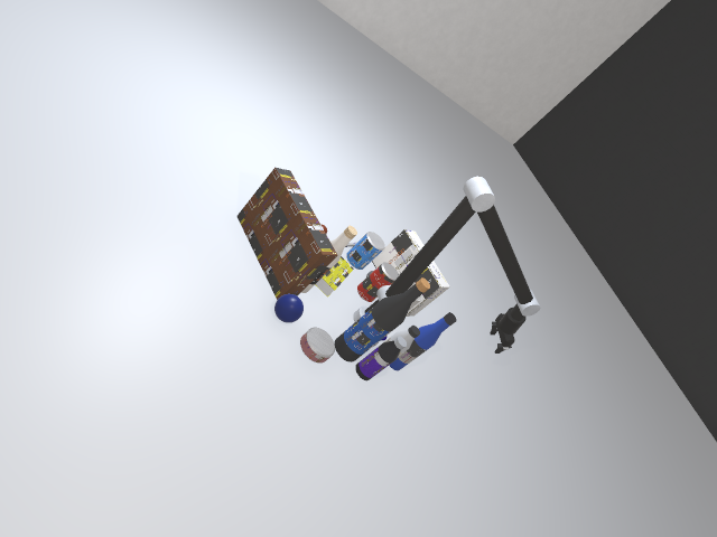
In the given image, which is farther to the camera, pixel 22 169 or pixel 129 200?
pixel 129 200

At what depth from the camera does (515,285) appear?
4.491 ft

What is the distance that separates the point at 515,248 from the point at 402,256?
143.8 cm

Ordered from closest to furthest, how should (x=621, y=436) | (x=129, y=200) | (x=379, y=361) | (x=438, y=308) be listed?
(x=129, y=200), (x=379, y=361), (x=438, y=308), (x=621, y=436)

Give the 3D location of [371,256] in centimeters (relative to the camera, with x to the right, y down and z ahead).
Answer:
(4.0, -3.7, 155.7)

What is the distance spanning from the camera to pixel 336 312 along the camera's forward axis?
138.5cm

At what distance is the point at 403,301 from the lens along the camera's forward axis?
3.873 feet

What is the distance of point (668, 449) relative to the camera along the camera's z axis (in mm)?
2437

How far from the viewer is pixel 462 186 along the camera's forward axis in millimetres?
2900

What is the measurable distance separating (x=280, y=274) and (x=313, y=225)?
151 mm

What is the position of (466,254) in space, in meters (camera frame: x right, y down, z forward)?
(0.493, -0.064, 2.287)

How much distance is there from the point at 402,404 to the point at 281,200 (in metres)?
0.617

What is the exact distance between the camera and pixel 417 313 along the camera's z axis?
5.473ft

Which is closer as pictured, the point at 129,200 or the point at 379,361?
the point at 129,200

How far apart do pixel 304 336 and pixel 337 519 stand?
1.350 feet

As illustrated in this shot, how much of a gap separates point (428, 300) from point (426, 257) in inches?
13.98

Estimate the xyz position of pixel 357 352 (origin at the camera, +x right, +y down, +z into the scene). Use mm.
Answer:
(-1, 213, 1265)

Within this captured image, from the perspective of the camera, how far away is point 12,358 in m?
0.777

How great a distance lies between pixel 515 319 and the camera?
4.931 ft

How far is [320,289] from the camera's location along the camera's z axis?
1.400 m

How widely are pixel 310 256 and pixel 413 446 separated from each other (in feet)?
1.775

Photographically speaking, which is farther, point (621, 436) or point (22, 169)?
point (621, 436)

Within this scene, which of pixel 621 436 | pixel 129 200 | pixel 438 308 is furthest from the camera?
pixel 621 436
